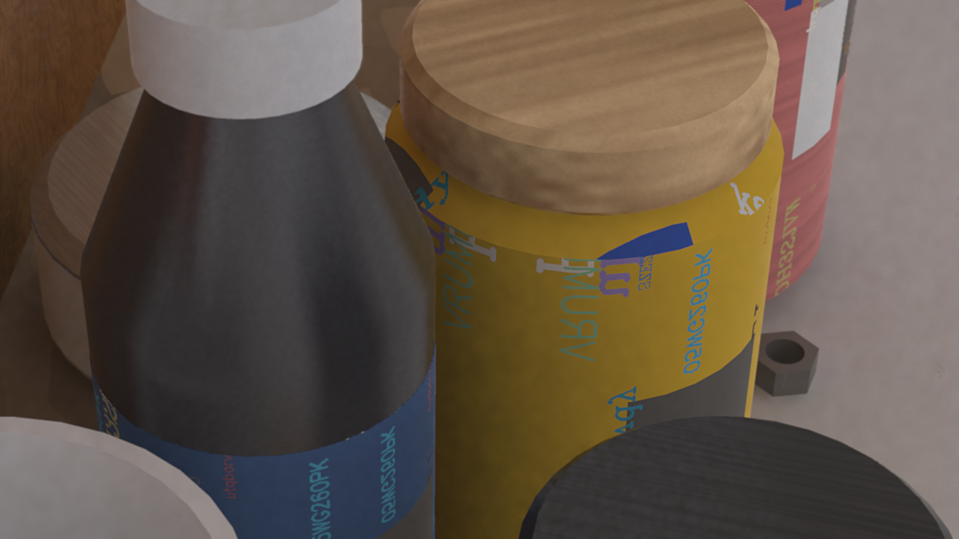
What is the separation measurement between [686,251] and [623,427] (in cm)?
3.5

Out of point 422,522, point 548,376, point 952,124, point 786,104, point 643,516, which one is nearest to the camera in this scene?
point 643,516

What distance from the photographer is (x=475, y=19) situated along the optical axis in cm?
33.9

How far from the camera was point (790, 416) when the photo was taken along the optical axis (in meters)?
0.432

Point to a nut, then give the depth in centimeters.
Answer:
[785,364], 44.5 centimeters

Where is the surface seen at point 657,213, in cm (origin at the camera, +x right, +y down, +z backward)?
(2.7, -0.9, -32.5)

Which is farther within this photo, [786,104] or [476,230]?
[786,104]

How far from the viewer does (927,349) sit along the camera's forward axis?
44.9cm

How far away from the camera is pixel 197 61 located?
259mm

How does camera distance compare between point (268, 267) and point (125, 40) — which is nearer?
point (268, 267)

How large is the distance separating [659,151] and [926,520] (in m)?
0.076

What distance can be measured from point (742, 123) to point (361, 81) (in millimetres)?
217

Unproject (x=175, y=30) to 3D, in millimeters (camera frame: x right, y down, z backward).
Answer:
(-37, -29, -257)

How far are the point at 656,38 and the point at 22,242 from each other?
188 mm

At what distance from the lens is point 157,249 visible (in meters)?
0.274

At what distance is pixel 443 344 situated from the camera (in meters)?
0.344

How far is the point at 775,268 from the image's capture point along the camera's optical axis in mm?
446

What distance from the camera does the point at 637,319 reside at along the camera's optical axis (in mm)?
331
